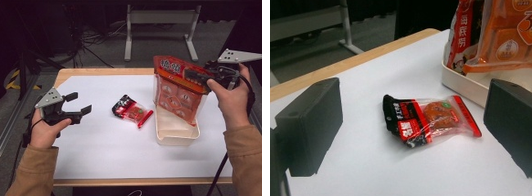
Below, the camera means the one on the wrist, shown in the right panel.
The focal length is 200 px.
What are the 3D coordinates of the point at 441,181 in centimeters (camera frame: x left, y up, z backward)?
(-5.4, -11.3, -26.4)

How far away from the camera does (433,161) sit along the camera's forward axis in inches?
11.33

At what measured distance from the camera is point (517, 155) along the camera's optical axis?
0.268ft

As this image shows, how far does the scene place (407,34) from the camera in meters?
1.632

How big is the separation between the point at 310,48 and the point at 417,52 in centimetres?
172.5

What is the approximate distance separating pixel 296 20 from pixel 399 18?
0.815 meters

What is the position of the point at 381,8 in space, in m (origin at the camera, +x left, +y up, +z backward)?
(0.263, 1.172, -2.584)

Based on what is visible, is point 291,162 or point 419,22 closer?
point 291,162

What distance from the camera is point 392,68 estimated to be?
478mm

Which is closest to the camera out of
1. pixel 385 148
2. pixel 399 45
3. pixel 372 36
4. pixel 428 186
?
pixel 428 186

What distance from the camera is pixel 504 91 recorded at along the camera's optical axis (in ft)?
0.253

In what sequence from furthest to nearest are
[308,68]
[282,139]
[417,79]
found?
1. [308,68]
2. [417,79]
3. [282,139]

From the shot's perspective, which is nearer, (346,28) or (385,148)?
(385,148)

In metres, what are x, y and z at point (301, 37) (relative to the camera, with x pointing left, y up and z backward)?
(1.029, 0.624, -2.033)

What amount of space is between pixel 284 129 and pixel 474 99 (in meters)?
0.363

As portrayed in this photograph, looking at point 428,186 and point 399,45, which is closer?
point 428,186

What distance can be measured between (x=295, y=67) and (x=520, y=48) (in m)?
1.759

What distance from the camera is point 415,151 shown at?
29.9cm

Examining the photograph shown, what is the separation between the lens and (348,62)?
1.696ft

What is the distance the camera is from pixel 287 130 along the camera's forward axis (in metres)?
0.067

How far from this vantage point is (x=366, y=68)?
0.473m

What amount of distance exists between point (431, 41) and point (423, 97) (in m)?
0.279

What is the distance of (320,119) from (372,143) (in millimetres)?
235
